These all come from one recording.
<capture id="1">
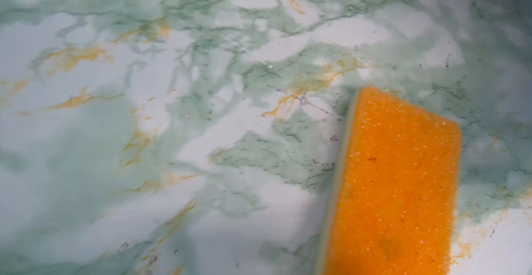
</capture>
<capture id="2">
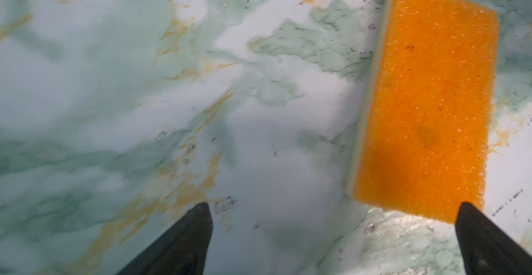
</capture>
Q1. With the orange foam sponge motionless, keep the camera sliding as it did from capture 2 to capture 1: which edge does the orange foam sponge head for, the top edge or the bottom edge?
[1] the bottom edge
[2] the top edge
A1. [1]

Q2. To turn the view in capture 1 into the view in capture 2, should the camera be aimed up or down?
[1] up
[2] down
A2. [2]

